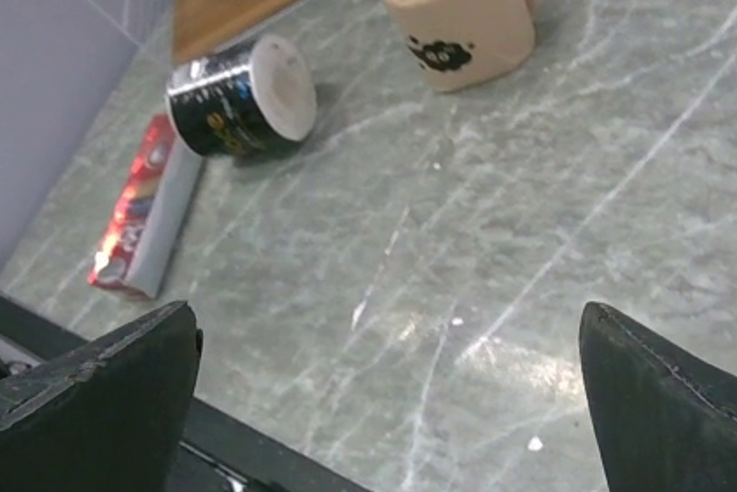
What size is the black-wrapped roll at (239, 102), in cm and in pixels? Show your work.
Real size ≈ 13.3 cm
Opposite edges: (174, 124), (310, 79)
Apparent size = √((310 − 174)² + (124 − 79)²) = 143 px
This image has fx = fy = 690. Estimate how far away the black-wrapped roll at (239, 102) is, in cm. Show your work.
Depth = focal length × real size / apparent size = 690 × 13.3 / 143 = 64.2 cm
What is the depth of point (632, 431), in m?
0.11
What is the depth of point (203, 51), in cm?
80.1
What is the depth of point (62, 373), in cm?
10.0
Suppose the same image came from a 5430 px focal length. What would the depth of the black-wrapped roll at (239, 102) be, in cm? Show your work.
Depth = focal length × real size / apparent size = 5430 × 13.3 / 143 = 505.0 cm
